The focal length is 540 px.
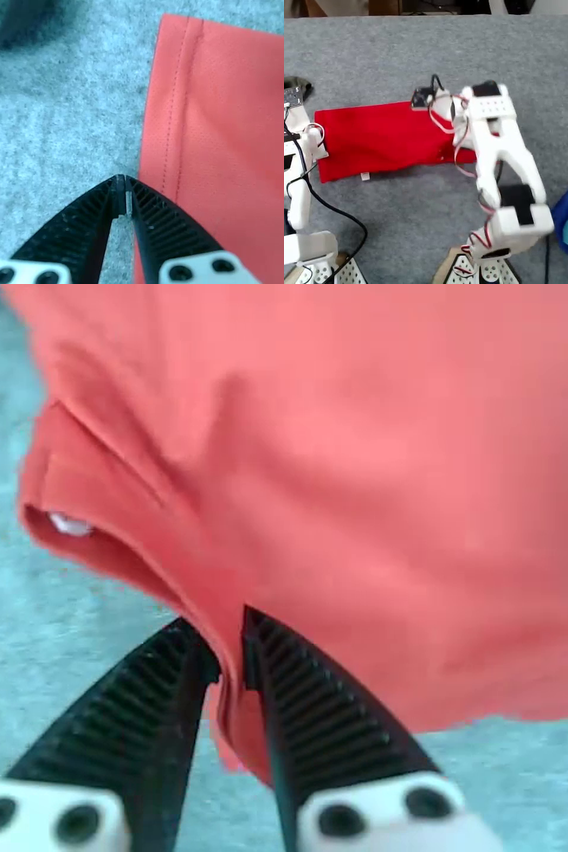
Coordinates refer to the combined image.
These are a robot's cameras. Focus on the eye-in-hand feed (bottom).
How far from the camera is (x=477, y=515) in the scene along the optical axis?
6.31 inches

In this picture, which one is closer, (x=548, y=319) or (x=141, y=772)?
(x=141, y=772)

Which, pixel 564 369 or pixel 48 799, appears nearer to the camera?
pixel 48 799

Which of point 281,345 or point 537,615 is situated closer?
point 281,345

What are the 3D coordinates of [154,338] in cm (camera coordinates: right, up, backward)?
(-3.2, 5.7, -13.2)

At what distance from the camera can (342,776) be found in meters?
0.085

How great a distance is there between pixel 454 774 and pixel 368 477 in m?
0.131

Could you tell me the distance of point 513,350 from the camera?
0.141 meters

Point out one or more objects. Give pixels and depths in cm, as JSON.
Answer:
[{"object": "red shirt", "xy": [352, 462], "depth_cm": 14.9}]

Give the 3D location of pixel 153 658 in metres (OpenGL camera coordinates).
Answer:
(-0.027, -0.019, -0.111)

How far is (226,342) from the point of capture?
13.3 cm

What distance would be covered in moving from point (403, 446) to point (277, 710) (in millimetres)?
84

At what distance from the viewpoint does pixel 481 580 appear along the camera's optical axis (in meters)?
0.171

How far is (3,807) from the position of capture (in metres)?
0.073

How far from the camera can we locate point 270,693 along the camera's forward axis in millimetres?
105

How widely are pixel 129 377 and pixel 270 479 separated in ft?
0.150

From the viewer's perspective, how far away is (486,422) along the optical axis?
149 mm

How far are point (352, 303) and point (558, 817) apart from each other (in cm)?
21.7
